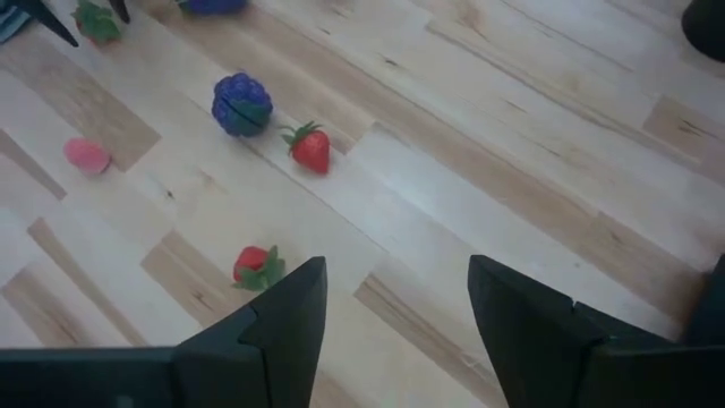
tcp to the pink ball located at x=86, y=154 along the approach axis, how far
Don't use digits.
Twenty-one centimetres
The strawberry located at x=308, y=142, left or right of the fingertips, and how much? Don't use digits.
Six centimetres to the left
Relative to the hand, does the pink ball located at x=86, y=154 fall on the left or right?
Left
